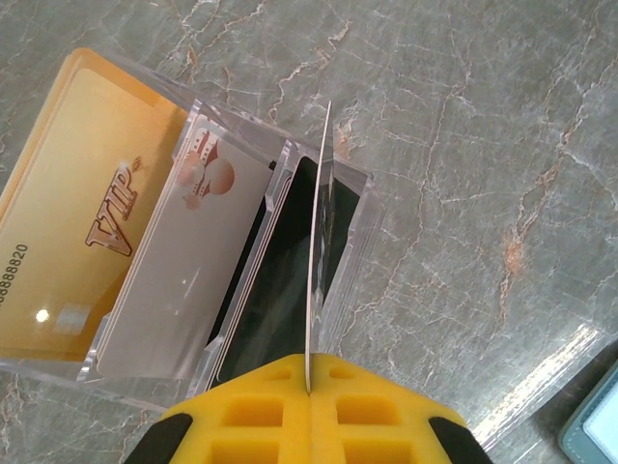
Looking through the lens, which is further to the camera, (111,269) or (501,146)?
(501,146)

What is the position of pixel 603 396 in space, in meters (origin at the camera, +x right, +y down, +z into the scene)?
(0.140, 0.077, 0.176)

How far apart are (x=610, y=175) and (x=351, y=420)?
0.204m

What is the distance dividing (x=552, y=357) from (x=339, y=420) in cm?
16.5

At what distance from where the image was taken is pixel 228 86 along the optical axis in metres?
0.186

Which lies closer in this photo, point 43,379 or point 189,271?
point 189,271

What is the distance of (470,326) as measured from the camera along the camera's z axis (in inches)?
7.23

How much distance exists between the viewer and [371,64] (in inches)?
7.55

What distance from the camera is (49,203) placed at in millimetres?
110

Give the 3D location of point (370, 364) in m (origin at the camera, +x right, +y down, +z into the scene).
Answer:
(0.031, 0.062, 0.179)

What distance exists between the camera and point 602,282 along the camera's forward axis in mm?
190

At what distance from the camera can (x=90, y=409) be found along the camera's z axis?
0.170m

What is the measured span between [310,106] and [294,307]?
0.342 feet

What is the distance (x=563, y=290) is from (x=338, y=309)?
0.114 m

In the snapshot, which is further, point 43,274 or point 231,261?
point 231,261

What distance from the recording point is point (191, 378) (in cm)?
13.2

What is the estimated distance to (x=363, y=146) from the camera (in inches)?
7.40

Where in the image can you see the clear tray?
(359, 193)
